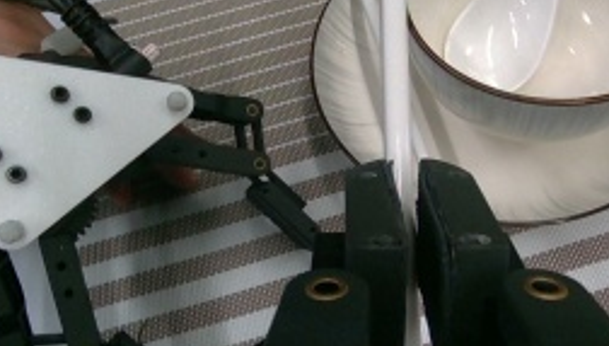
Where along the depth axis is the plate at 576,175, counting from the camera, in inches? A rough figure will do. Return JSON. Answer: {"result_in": 9}
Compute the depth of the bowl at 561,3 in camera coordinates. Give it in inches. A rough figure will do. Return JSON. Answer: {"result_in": 9}
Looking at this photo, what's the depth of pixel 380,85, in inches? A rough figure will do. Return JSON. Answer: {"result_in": 10}
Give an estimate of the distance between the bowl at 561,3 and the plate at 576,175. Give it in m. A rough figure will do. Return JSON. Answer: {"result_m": 0.08}
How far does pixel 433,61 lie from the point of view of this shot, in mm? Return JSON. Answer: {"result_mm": 190}
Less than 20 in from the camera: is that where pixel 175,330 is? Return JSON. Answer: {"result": true}
